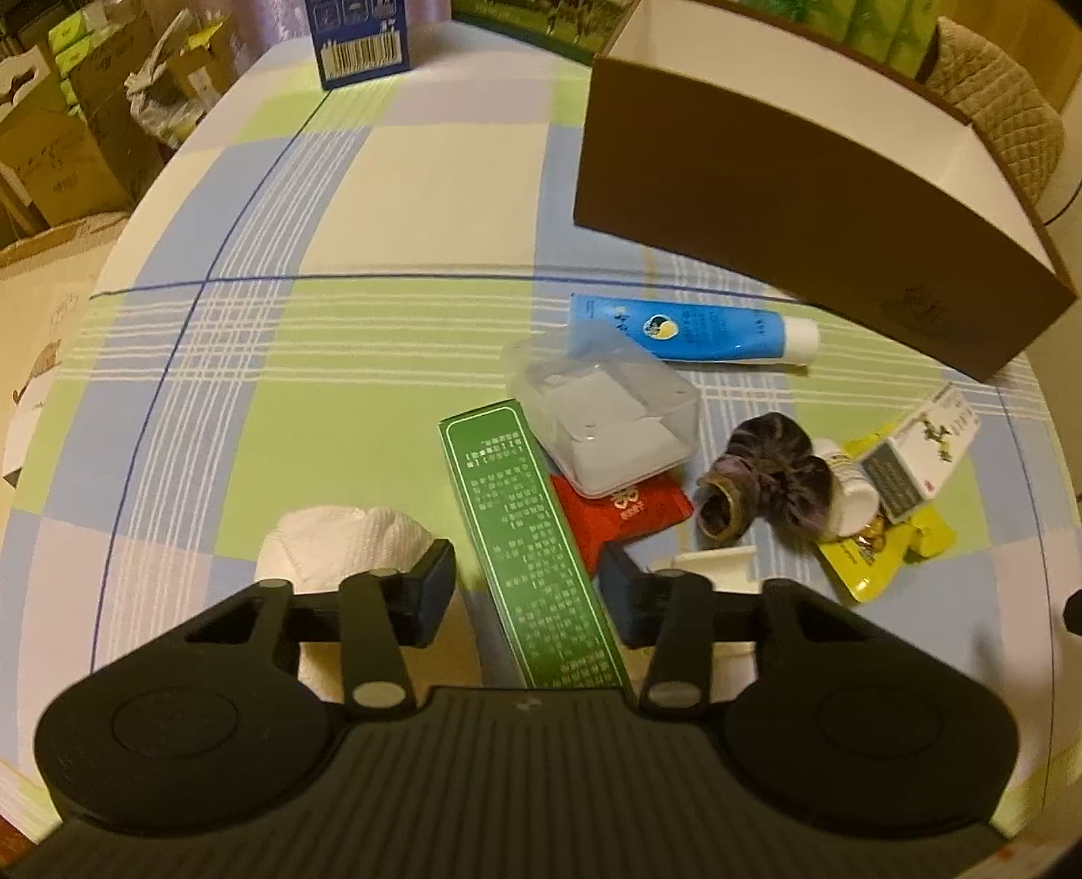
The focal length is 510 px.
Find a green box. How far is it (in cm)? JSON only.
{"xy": [558, 633], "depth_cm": 14.4}
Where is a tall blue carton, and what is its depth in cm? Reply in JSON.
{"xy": [358, 38], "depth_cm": 34.7}
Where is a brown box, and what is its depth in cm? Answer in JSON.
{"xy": [742, 141], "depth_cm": 21.0}
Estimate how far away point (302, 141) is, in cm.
34.8
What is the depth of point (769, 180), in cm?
22.3
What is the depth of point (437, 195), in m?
0.315
